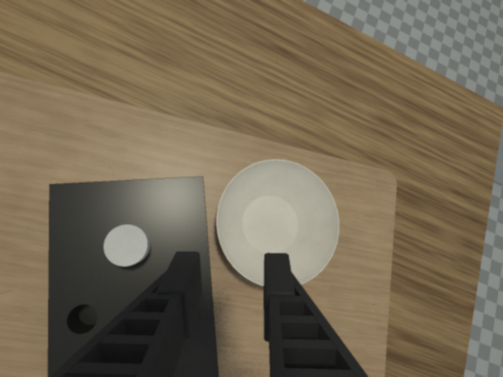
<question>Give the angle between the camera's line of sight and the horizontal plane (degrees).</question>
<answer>73 degrees</answer>
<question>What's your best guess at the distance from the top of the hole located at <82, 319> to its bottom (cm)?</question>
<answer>3 cm</answer>
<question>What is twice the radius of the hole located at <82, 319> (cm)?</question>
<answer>2 cm</answer>
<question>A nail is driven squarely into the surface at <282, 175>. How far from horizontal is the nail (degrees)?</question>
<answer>42 degrees</answer>
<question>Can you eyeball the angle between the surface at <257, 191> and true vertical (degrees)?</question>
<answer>49 degrees</answer>
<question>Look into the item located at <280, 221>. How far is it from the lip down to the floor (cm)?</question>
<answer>4 cm</answer>
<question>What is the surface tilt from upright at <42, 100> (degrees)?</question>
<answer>90 degrees</answer>
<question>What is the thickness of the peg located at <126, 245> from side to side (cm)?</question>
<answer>3 cm</answer>
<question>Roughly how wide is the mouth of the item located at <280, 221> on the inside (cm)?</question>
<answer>13 cm</answer>
